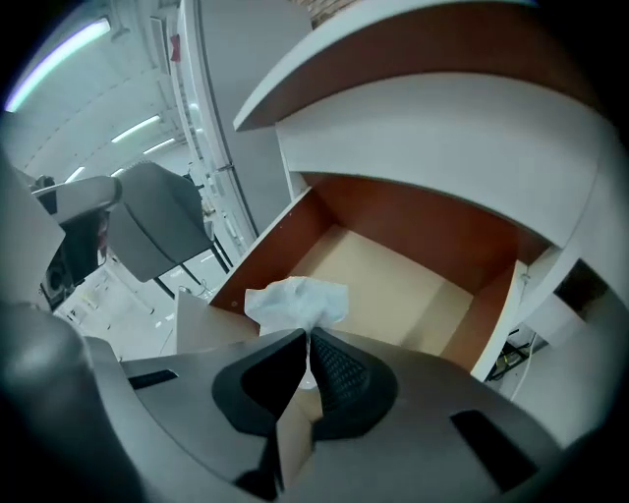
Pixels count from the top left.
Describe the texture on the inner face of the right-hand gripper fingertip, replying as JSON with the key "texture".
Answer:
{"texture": "small raised grid-like bumps"}
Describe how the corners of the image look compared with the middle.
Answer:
The corners fade to black, while the middle is clearly lit.
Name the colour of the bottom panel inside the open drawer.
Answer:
The bottom panel is a pale beige colour.
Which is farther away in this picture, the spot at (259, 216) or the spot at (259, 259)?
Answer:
The spot at (259, 216)
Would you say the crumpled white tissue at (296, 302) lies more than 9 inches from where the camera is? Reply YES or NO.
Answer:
NO
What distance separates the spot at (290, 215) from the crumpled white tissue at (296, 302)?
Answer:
Approx. 5.7 inches
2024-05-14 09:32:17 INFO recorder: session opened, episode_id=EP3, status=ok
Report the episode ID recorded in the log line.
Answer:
EP3
